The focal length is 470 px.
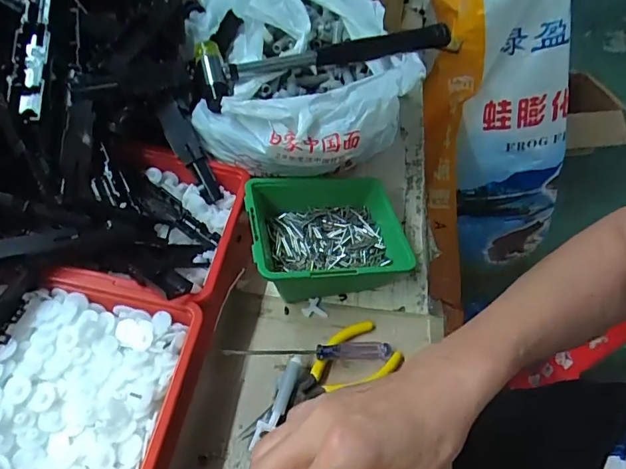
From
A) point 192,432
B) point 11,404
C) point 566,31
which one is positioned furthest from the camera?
point 566,31

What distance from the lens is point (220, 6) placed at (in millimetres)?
467

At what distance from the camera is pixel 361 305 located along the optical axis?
39.5cm

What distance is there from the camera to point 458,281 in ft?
3.168

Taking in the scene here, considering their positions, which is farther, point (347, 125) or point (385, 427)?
point (347, 125)

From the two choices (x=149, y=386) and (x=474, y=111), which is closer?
(x=149, y=386)

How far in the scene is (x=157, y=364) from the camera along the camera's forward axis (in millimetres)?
310

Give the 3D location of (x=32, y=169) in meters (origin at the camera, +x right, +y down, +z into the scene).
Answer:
(-0.194, -0.045, 0.326)

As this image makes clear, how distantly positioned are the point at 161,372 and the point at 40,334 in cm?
8.2

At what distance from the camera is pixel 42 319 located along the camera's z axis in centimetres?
31.0

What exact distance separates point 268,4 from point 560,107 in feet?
1.805

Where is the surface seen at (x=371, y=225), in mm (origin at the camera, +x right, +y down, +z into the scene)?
(53, -8, 428)

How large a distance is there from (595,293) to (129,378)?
1.046 feet

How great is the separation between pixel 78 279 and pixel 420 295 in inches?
10.46

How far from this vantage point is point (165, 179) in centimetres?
42.3

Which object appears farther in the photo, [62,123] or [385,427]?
[62,123]

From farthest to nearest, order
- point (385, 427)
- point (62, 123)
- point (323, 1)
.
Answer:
point (323, 1) > point (62, 123) > point (385, 427)

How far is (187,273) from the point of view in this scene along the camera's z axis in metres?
0.373

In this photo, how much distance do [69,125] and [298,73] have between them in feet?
0.705

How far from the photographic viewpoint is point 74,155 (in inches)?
14.15

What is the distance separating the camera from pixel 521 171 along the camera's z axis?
2.779ft

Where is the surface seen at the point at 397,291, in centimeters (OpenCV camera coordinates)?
(7.2, 4.9, 40.3)

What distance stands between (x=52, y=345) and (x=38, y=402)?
0.036 meters
